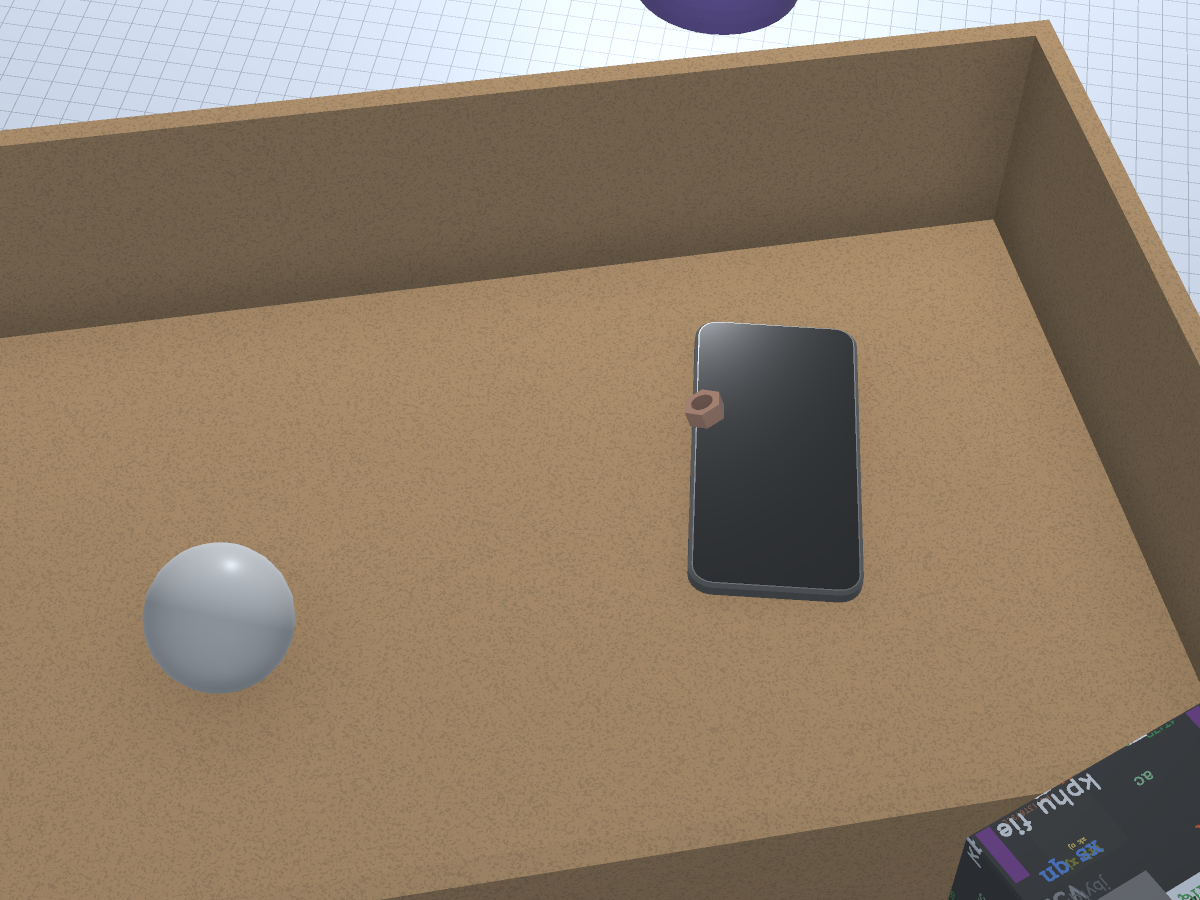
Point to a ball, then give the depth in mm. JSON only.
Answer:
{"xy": [218, 618], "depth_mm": 924}

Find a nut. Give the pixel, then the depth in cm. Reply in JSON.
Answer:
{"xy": [704, 409], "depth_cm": 105.2}

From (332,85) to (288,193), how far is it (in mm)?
176

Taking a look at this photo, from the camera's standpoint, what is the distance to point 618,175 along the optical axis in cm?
109.2

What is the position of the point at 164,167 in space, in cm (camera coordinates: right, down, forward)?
(-19.2, -12.4, 103.2)

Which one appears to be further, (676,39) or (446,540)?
(676,39)

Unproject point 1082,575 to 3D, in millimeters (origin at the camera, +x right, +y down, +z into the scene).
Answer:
(211, 55, 1024)

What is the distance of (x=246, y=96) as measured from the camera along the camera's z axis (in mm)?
1210

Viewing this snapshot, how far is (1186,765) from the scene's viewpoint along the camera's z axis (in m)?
0.711

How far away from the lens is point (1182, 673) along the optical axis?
0.992 metres

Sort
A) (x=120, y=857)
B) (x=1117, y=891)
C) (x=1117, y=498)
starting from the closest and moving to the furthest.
(x=1117, y=891), (x=120, y=857), (x=1117, y=498)

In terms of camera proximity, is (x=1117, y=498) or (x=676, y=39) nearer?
(x=1117, y=498)

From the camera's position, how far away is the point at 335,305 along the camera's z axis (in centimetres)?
111.2

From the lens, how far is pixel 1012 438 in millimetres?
1074

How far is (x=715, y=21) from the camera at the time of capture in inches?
49.10

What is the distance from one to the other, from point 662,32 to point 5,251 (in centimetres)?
38.8

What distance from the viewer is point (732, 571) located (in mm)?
1007

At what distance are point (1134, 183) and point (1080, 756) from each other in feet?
1.168

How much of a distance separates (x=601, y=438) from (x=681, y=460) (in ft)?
0.125
